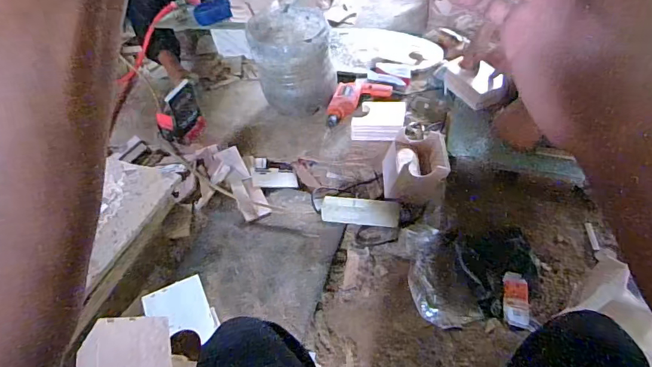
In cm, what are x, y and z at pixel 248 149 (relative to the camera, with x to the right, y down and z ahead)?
(-23.2, -10.1, 129.8)

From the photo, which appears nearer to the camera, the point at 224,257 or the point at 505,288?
the point at 505,288

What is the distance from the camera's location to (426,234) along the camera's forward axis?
100.4 centimetres

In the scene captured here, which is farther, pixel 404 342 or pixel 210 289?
pixel 210 289

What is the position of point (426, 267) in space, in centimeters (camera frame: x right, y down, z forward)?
(23.3, 19.3, 97.3)

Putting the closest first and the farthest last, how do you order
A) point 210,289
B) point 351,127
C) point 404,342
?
point 404,342 < point 210,289 < point 351,127

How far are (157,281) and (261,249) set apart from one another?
247 millimetres

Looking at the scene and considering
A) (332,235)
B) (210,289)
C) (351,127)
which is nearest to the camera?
(210,289)

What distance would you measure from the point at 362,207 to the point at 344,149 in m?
0.214

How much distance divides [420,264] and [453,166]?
267mm

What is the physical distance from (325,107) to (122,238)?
706 mm

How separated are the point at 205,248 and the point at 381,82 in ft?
2.603

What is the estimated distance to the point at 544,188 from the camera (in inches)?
38.71

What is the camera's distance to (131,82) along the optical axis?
157.5 cm

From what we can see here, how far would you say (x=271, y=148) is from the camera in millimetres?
1301

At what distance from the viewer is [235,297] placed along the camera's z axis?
3.188 ft

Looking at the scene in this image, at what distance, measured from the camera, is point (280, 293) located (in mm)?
984

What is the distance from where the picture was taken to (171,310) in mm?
808

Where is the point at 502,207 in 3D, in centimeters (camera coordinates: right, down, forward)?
(43.3, 5.8, 102.6)

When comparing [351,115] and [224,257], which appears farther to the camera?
[351,115]

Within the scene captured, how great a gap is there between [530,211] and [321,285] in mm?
530

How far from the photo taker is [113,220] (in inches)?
37.47

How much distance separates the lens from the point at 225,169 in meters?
1.200
